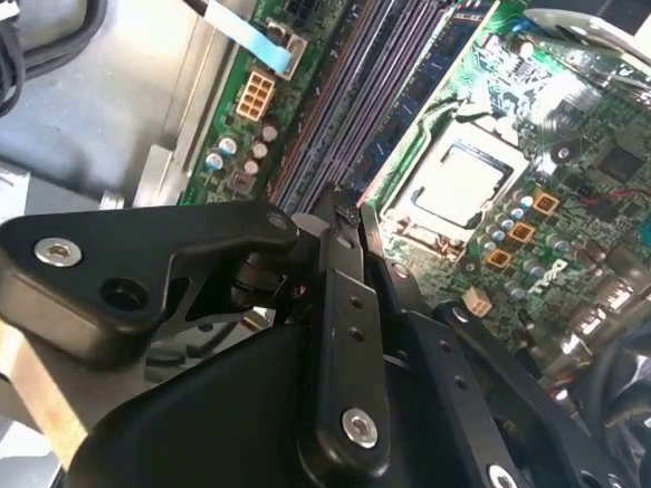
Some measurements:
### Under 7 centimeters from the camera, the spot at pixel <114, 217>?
no

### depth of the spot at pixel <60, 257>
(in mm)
70 millimeters

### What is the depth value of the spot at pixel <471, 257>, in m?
0.242 meters

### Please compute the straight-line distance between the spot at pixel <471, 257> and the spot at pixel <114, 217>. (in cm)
19.9 centimeters

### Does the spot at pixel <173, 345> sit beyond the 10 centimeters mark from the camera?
yes

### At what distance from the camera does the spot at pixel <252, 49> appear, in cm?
16.5 centimeters

